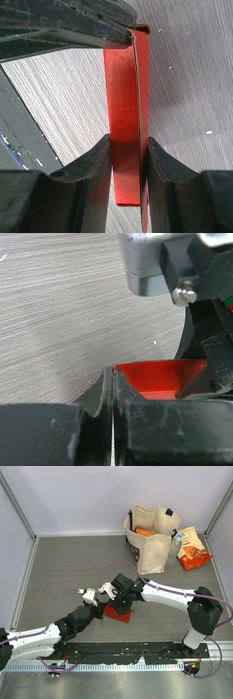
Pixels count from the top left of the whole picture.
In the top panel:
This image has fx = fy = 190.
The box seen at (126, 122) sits 0.036 m from the gripper's fingertips.
